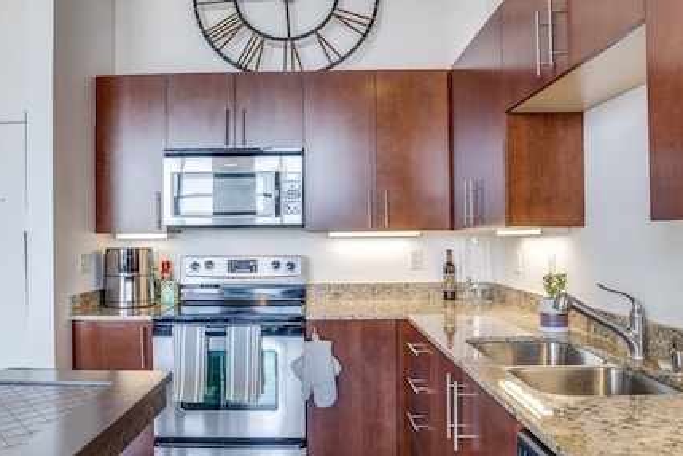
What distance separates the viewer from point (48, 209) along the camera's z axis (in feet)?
7.84

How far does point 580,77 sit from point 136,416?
61.9 inches

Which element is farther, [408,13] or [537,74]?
[408,13]

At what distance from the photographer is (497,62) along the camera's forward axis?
2209mm

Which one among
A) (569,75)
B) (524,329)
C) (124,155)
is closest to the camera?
(569,75)

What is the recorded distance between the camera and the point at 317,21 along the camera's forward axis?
329cm

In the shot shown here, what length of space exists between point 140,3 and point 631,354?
10.5ft

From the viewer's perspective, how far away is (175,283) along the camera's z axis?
306cm

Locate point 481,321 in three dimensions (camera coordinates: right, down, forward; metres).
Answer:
(0.63, 0.42, 2.44)

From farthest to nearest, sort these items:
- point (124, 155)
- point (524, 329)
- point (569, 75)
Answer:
point (124, 155) > point (524, 329) > point (569, 75)

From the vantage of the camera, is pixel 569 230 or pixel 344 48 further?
pixel 344 48

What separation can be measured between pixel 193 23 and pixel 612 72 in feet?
8.18

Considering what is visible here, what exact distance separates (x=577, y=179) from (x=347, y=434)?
5.16ft

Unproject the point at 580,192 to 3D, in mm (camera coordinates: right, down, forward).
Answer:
(951, -142, 2200)

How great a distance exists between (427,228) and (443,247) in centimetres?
40

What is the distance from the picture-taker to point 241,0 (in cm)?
327

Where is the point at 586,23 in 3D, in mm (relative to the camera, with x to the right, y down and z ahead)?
(655, -550, 1486)

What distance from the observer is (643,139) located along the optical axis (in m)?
1.80

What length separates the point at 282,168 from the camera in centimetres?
288

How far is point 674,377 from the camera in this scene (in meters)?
1.49

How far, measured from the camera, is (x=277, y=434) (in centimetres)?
255

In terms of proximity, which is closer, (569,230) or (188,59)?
(569,230)

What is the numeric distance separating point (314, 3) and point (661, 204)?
8.74ft
